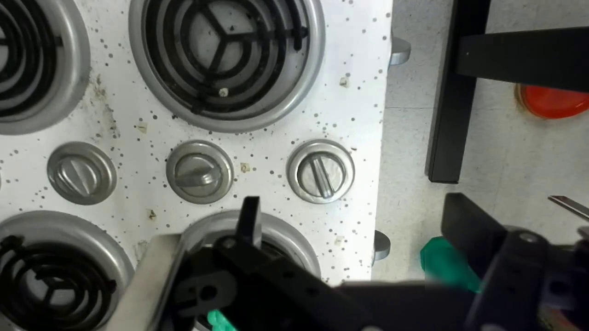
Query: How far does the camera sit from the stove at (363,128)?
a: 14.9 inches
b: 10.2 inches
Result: b
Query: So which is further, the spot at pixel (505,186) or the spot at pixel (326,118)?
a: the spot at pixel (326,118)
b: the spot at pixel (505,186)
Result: b
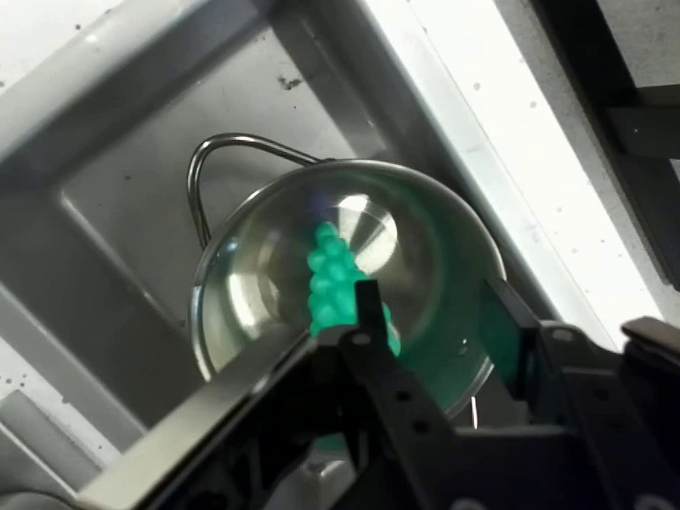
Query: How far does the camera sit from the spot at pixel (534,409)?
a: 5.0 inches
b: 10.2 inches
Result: a
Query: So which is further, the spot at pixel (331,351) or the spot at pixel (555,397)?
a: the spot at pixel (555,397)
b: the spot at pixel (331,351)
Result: b
